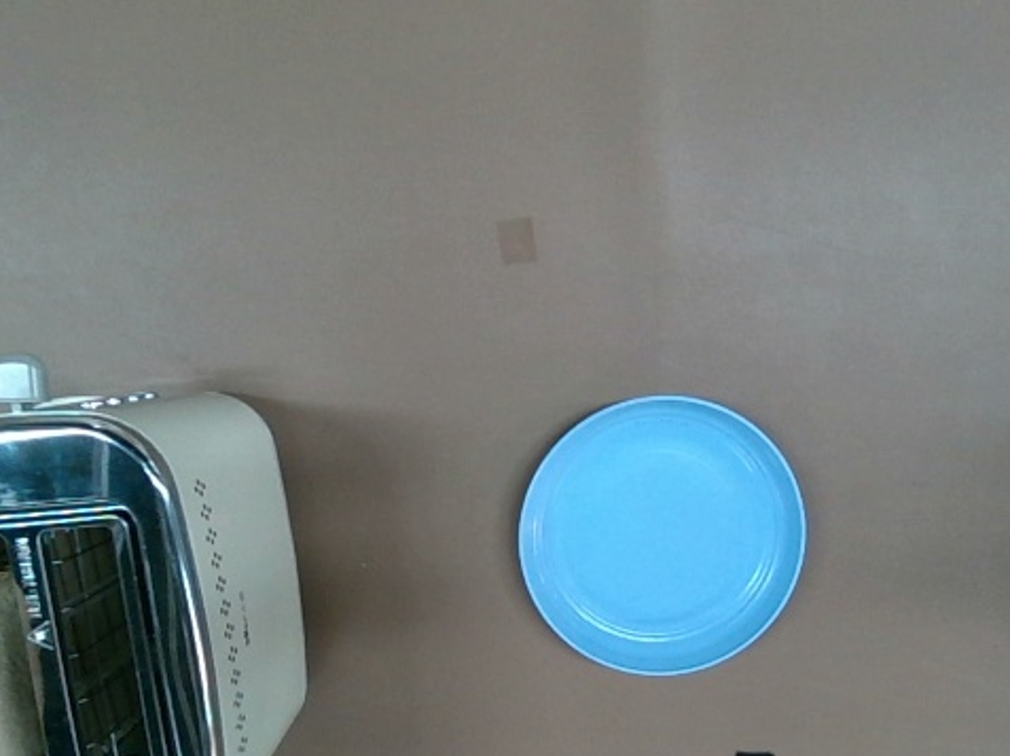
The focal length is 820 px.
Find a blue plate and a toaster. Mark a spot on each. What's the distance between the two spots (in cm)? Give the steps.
Blue plate: at (661, 530), depth ≈ 58.0 cm
Toaster: at (134, 509), depth ≈ 39.3 cm
Offset across the image ≈ 28.0 cm
Depth offset = 58.0 - 39.3 = 18.7 cm
Straight-line distance = √(offset across the image² + depth offset²) = √(28.0² + 18.7²) = 33.7 cm
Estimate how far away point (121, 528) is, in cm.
39.5
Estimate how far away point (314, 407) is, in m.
0.567
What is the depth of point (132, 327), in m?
0.555
